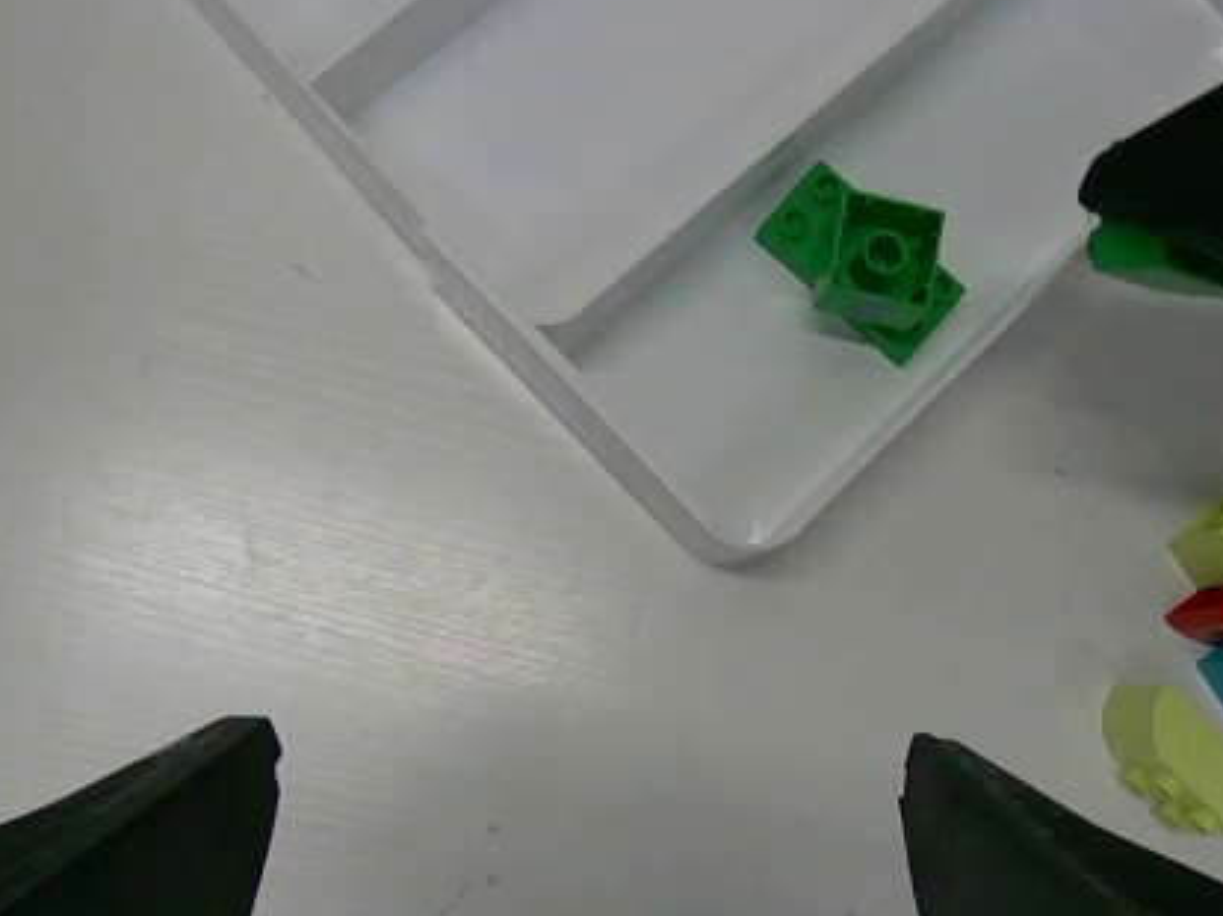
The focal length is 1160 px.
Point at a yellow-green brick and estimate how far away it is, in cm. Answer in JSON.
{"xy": [1177, 760], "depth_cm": 34.8}
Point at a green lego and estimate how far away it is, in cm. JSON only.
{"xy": [861, 246], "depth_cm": 34.1}
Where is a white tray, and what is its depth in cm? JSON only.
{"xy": [574, 96], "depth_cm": 36.9}
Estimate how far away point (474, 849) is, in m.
0.355
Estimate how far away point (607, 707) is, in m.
0.361
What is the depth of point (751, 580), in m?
0.369
